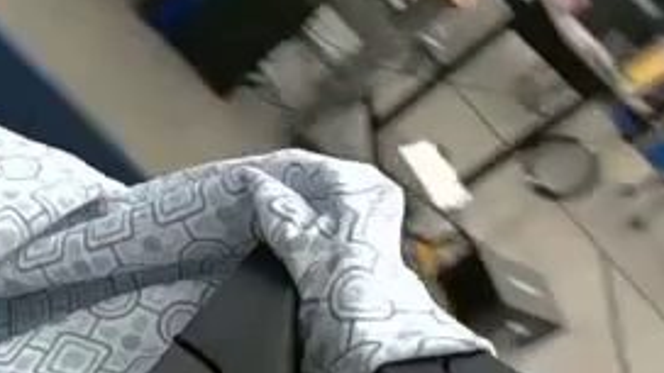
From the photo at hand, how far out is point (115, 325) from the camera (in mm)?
129

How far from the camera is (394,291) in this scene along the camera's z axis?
8.8cm

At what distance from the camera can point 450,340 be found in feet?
0.254

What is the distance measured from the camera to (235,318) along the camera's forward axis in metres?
0.081

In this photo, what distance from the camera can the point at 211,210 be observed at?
12.5cm

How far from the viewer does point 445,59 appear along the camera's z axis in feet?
14.639

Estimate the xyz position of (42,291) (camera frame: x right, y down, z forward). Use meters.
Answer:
(-0.052, 0.019, 0.140)

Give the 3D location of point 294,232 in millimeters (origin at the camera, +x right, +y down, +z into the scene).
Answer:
(-5, 6, 103)

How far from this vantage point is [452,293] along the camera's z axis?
377.6 centimetres

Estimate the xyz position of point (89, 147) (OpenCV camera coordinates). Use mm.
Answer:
(-118, -19, 375)

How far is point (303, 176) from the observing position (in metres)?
0.116

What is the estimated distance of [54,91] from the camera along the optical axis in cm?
36.7
